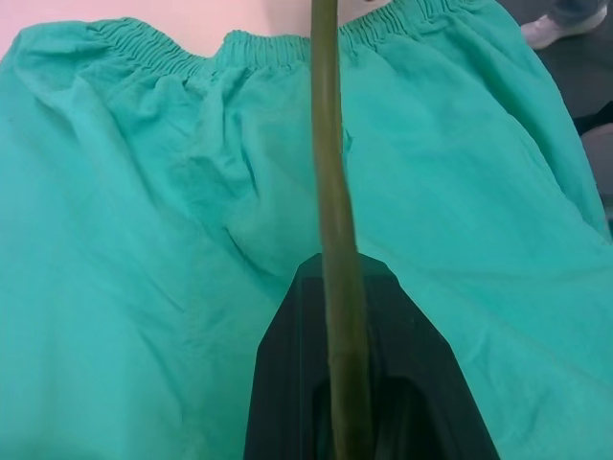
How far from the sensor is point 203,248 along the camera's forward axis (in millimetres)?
168

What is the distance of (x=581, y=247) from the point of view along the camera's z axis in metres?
0.153

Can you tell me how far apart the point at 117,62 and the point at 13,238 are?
116mm

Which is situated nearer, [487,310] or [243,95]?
[487,310]

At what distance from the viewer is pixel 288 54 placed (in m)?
0.209

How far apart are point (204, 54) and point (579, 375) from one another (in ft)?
0.831

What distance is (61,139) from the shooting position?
0.645 feet

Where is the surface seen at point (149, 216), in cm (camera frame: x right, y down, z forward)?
(-7.3, -0.8, 17.5)

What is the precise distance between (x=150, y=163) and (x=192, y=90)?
0.163ft

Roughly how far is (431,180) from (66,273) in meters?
0.170

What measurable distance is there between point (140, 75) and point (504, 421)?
24.1 centimetres

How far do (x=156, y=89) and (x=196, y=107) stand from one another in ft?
0.097

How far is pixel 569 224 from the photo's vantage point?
15.7 cm

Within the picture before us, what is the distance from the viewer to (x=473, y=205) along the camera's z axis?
168 mm

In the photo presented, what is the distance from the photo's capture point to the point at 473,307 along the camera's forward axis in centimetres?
13.9

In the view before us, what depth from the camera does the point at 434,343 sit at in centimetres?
6.5

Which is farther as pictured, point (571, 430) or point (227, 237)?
point (227, 237)

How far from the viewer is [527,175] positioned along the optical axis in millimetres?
165

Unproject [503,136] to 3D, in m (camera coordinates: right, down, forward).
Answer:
(0.091, -0.045, 0.174)

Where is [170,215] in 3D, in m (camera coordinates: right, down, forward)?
(-0.064, -0.008, 0.176)

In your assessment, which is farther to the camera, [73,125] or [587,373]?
[73,125]
